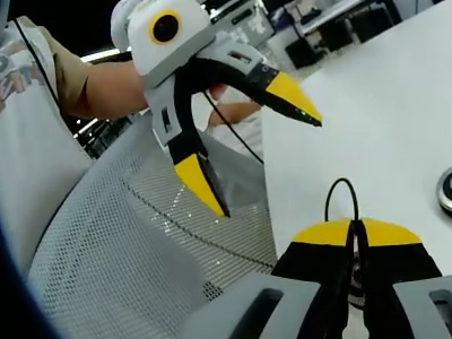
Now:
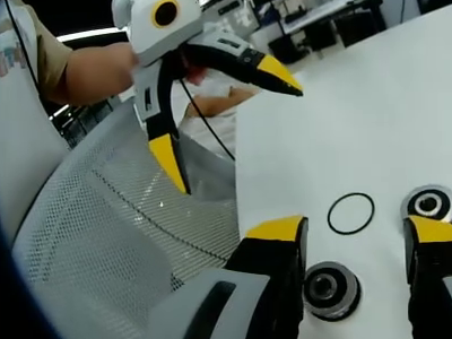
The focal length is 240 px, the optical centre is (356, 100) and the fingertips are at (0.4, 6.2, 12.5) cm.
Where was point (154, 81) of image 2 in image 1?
[169, 100]
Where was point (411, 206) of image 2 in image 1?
[447, 185]
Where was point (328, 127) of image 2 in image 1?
[354, 121]
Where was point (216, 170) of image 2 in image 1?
[245, 170]
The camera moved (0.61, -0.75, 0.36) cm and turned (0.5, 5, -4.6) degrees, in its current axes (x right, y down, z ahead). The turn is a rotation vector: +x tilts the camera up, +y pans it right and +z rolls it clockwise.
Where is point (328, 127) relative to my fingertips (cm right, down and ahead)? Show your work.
Match in image 1: (354, 121)
Lens distortion: small
With the camera's turn undone = (354, 121) rotated by (-0.5, -5, 4.6) degrees = (331, 122)
Shift in y = 122 - 127 = -5 px, too small to triangulate
Depth ≈ 32.5 cm
Right of the camera = (x - centre x) · depth / focal length = (328 - 356) · 32.5 / 240 = -3.8 cm
Down from the camera = (y - centre y) · depth / focal length = (127 - 100) · 32.5 / 240 = 3.7 cm
From the fingertips = (right, down, depth) - fingertips = (-3.8, 3.7, 32.5) - (0.4, 6.2, 12.5) = (-4.2, -2.5, 20.0) cm
Between the fingers? no
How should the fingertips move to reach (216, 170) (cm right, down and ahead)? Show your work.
Match in image 1: (245, 170)
Lens distortion: too large to triangulate
Depth ≈ 28.9 cm
Right of the camera ≈ -20.0 cm
Down from the camera ≈ 9.9 cm
From the fingertips = (right, down, depth) - fingertips = (-20.0, 9.9, 28.9) - (0.4, 6.2, 12.5) = (-20.4, 3.7, 16.4) cm
Between the fingers? no
